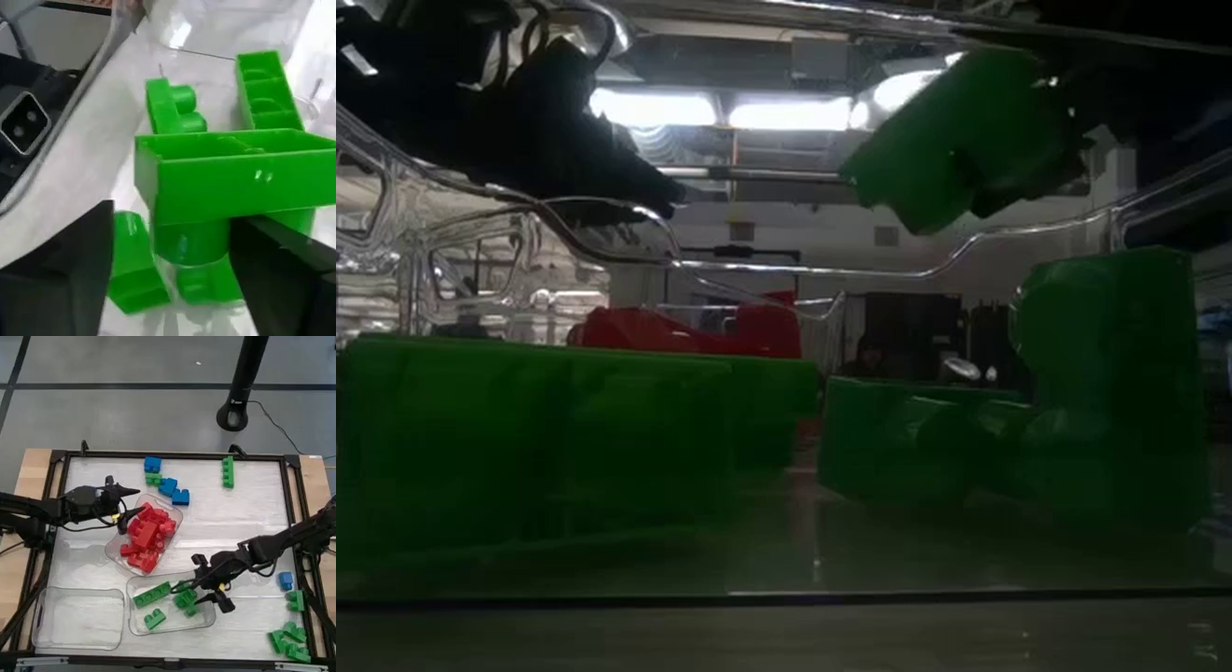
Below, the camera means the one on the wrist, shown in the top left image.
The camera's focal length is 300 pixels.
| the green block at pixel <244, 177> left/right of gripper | Right |
